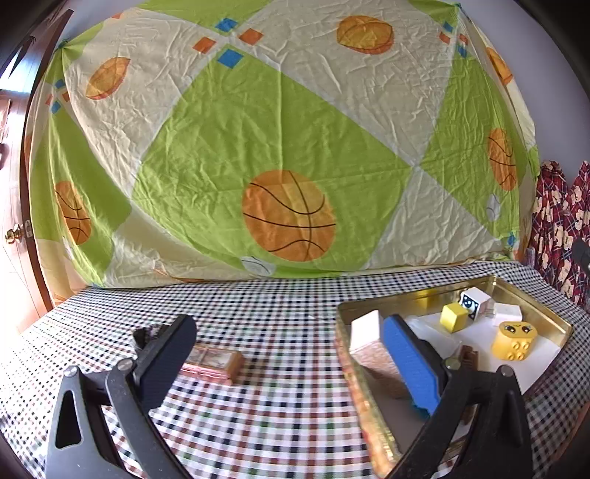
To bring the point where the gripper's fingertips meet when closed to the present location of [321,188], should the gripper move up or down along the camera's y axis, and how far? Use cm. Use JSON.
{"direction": "up", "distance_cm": 14.0}

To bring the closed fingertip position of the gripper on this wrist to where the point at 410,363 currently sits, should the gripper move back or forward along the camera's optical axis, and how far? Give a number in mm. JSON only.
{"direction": "back", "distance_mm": 53}

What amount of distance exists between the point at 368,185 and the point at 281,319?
262mm

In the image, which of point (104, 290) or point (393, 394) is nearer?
point (393, 394)

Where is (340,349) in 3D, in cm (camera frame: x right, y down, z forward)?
(5.3, 9.9, 20.9)

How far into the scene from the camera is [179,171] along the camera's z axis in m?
0.343

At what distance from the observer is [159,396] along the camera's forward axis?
0.211ft

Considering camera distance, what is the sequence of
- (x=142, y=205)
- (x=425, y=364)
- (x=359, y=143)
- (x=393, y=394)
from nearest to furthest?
(x=425, y=364) < (x=393, y=394) < (x=359, y=143) < (x=142, y=205)

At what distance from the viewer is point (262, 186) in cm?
35.6

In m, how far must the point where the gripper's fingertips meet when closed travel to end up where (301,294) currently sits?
0.253

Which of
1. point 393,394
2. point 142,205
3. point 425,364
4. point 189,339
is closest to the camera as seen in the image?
point 425,364

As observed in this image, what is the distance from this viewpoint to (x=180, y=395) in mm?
178

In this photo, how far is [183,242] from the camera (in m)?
0.404

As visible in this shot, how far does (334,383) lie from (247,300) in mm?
217

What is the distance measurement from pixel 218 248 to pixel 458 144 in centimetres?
53.5

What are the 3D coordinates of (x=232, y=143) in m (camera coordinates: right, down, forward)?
(-0.091, -0.178, 0.332)

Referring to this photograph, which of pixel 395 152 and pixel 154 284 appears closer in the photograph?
pixel 395 152

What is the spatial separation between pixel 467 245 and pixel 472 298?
0.228 m

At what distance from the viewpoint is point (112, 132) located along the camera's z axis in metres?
0.304

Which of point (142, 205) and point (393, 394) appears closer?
point (393, 394)

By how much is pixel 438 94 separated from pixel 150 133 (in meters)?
0.576

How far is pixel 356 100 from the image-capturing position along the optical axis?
1.034ft

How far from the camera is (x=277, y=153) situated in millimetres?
339

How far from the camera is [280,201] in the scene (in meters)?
0.364

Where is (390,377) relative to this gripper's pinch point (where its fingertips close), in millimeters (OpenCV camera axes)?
(81, 65, 15)

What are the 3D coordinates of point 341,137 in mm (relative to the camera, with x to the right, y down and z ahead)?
(88, -191, 335)
